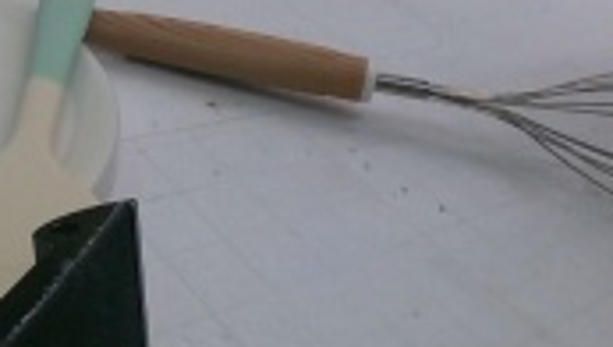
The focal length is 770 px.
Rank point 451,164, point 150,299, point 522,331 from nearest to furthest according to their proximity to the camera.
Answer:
point 150,299, point 522,331, point 451,164

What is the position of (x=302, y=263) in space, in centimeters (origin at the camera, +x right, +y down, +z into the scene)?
(-0.1, 2.5, 21.3)

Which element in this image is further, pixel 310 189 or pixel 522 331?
pixel 310 189

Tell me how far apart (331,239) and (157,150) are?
63mm

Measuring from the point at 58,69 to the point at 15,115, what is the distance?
2.1 cm

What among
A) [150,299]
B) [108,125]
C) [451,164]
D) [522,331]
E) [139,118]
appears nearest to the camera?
[150,299]

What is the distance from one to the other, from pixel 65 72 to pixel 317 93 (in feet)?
0.30

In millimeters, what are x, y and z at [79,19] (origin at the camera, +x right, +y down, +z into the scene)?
(-76, -51, 265)

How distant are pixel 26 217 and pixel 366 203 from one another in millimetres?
109

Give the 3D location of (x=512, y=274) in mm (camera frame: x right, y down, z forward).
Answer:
(63, 31, 231)

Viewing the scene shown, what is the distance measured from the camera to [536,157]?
30.3 centimetres

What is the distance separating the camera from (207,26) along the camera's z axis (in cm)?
28.9

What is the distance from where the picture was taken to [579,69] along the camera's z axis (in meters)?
0.40

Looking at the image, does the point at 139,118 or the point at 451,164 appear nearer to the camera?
the point at 139,118

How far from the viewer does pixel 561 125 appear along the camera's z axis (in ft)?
1.10

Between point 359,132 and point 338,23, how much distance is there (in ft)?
0.35

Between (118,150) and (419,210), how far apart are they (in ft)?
0.32

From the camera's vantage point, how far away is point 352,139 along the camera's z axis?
0.28m

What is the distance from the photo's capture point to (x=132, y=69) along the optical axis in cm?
28.7

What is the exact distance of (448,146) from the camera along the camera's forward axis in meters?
0.29

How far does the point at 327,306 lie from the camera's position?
0.20 metres

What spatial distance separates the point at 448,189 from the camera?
0.872 feet

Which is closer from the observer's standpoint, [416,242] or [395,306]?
[395,306]
